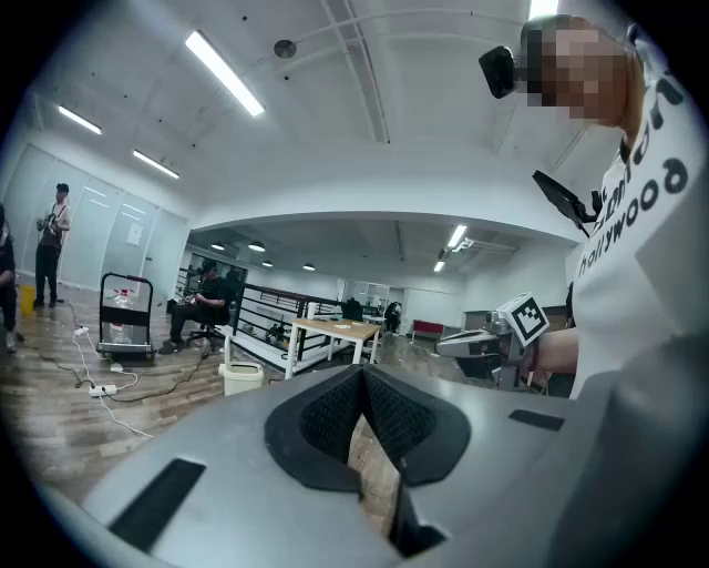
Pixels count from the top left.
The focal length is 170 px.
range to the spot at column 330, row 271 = 738.8 cm
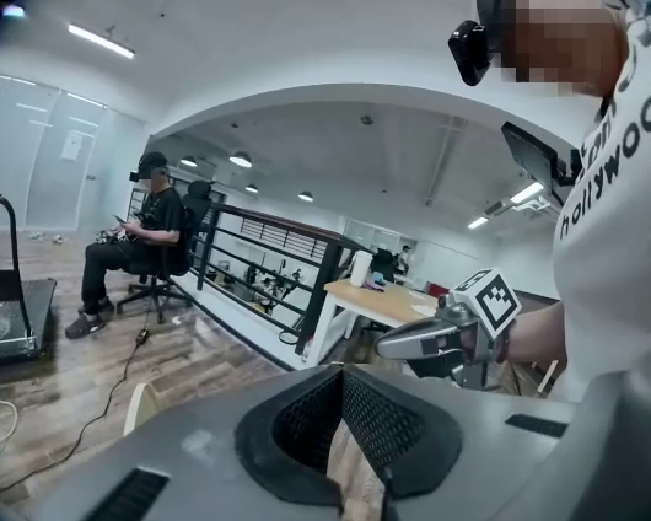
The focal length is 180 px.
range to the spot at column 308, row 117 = 338.8 cm
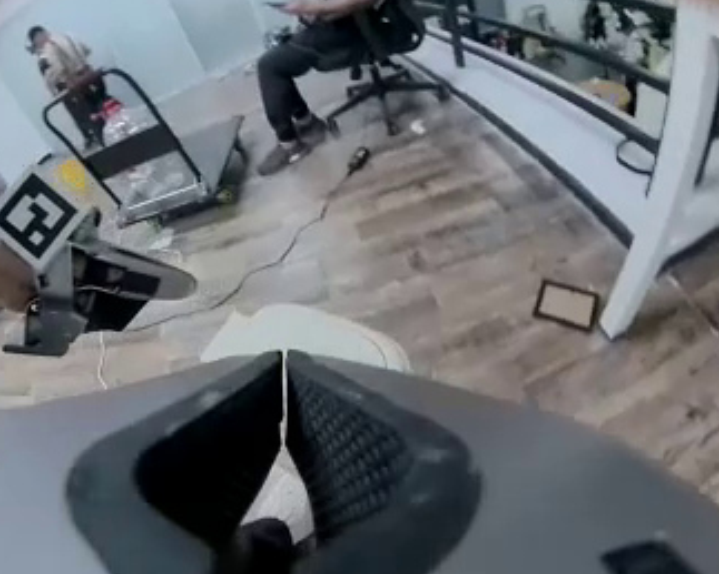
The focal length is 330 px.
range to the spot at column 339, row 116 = 182.8 cm
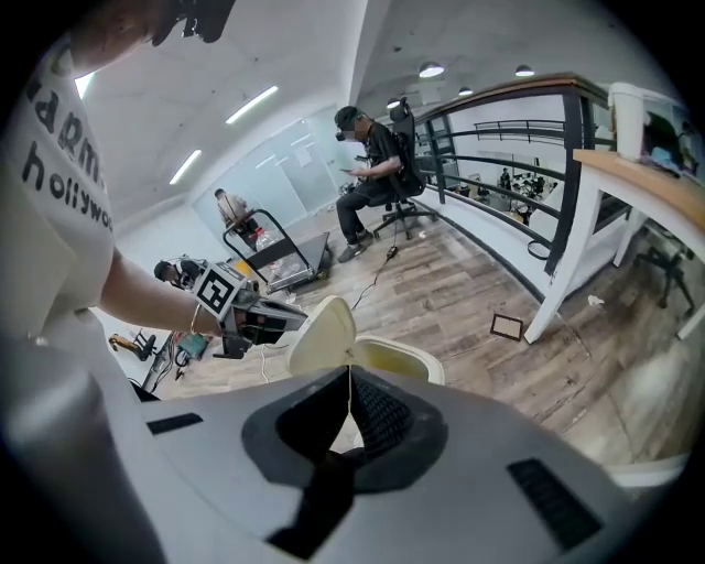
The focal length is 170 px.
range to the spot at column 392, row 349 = 43.7 cm
